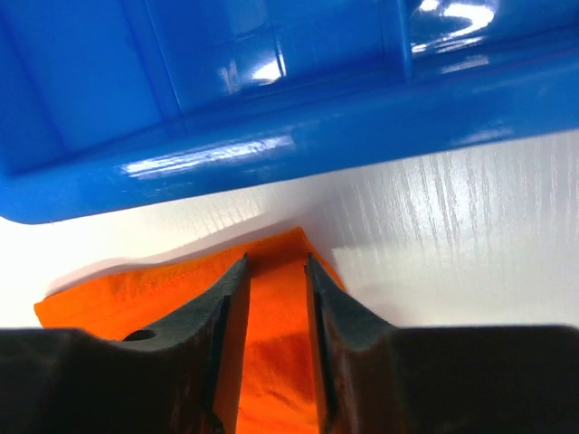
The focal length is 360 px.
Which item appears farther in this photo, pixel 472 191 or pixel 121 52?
pixel 472 191

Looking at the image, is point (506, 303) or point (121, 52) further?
point (506, 303)

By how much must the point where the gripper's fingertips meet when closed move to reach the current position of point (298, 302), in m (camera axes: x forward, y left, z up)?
(0.022, -0.009, -0.020)

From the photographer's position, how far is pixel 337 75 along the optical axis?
0.13 m

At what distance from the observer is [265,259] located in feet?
0.54

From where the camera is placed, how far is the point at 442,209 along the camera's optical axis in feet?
0.47

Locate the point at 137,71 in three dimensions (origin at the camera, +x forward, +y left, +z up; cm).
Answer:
(12.0, 5.3, 5.0)

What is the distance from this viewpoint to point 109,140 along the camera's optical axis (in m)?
0.10

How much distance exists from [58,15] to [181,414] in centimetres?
10.0

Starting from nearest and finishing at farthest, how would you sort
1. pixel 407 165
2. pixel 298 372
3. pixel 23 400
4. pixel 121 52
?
pixel 23 400, pixel 121 52, pixel 407 165, pixel 298 372

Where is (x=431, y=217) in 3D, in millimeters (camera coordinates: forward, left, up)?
(145, -57, 1)

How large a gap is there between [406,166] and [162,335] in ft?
0.35

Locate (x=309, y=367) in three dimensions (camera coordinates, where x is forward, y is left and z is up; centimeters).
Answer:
(18.2, -0.9, -7.7)

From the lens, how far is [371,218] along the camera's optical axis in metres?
0.15

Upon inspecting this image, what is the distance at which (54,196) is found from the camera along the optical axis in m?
0.07

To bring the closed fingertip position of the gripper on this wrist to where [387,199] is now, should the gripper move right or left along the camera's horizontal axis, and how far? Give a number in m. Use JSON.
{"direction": "right", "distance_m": 0.045}

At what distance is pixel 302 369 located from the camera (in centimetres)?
18.3

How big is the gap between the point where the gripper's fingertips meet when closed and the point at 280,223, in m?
0.02

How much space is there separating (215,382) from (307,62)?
0.11 m

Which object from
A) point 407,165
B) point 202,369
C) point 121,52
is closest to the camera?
point 202,369

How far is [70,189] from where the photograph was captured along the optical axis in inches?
2.79

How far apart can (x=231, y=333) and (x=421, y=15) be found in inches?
4.61

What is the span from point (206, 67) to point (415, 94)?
0.10 meters

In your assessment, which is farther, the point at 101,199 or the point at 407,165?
the point at 407,165

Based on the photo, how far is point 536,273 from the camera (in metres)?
0.15

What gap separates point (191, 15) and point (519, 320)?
0.610ft

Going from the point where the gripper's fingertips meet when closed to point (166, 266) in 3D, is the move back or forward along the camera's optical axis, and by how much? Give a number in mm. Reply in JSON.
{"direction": "forward", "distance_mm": 28}
